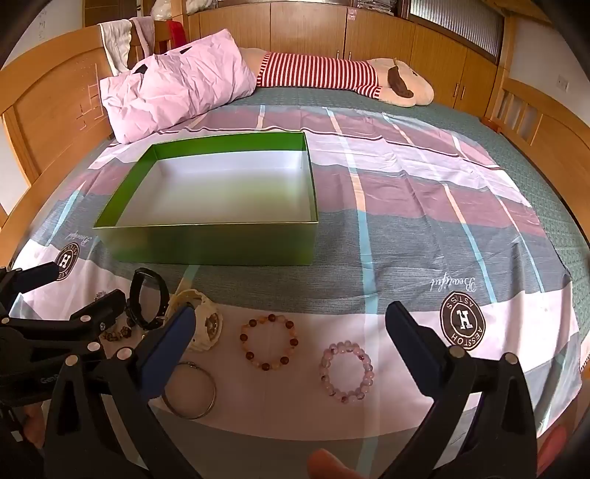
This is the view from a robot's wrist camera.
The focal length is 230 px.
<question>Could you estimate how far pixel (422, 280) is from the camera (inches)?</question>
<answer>About 9.8 in from the camera.</answer>
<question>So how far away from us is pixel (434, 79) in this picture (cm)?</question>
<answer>87.2 cm from the camera.</answer>
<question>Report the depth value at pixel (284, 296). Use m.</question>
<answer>That's 0.240 m.</answer>
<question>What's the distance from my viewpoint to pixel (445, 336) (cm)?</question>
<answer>About 20.1 cm.</answer>
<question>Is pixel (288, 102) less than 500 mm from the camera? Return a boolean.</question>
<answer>false</answer>
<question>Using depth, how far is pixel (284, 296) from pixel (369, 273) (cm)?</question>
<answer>My estimate is 10.4 cm.</answer>
